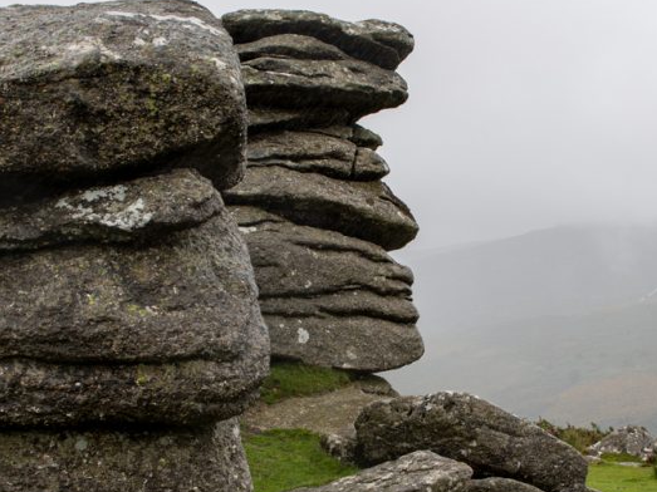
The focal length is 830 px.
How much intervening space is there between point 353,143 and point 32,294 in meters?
22.4

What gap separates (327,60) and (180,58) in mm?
20701

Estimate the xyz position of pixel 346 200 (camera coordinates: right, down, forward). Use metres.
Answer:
(0.61, -1.55, 28.27)

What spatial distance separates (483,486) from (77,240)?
1128 cm

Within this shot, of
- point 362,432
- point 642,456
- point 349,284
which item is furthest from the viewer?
point 642,456

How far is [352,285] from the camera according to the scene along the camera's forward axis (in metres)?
27.5

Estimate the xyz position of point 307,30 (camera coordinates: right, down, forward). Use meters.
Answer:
(-0.74, -7.66, 30.09)

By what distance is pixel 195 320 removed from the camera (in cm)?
912

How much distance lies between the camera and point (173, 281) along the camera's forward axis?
9.34 metres

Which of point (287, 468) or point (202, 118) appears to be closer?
point (202, 118)

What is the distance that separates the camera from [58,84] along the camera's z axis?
8.79 metres

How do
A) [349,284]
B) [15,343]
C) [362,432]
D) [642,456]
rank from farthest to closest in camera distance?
[642,456], [349,284], [362,432], [15,343]

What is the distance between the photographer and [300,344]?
2600cm

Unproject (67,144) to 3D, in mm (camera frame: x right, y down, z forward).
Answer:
(-2707, -1046, 8892)

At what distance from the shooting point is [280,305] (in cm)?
2622

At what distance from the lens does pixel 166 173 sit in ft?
31.8

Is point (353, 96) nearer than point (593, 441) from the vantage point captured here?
Yes

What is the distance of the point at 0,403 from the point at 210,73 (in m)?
4.11

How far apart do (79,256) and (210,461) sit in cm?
277

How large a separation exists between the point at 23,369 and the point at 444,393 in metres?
11.6

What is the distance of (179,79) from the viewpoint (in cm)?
915

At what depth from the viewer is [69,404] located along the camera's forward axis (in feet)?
28.9

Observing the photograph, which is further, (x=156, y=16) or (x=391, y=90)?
(x=391, y=90)
